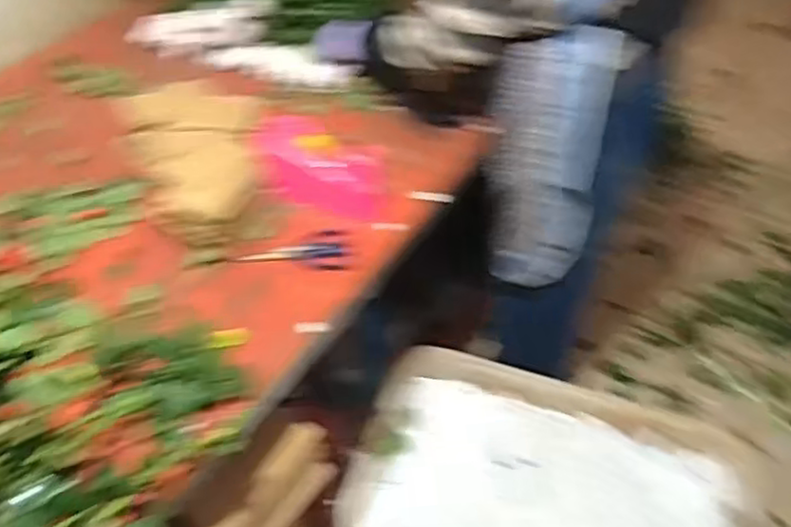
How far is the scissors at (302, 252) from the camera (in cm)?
104.8
